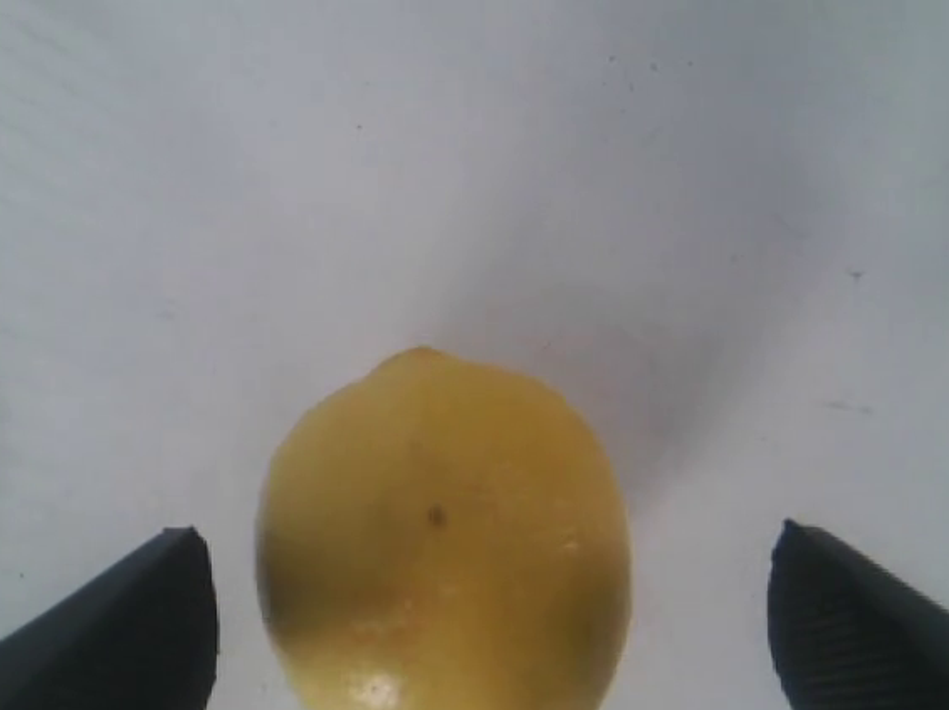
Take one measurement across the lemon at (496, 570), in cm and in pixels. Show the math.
Real size ~ 5.2 cm
Opposite edges: (259, 570), (629, 570)
Size in the image = 629 - 259 = 370 px
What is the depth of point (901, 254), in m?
0.16
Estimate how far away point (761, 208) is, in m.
0.16
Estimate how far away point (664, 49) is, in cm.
16.7
